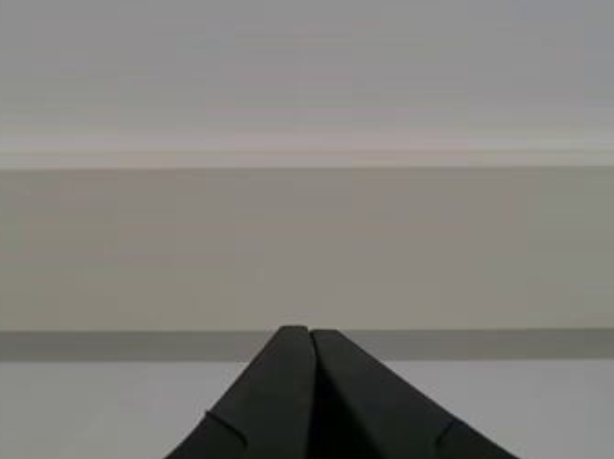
The distance between the lens and pixel (290, 150) is 0.421 m.
The depth of pixel (152, 141) is 0.412 m.
The Euclidean distance from pixel (452, 115) to pixel (152, 141) measures 0.175 m.
The camera is separated from pixel (491, 305) by 0.447 m.
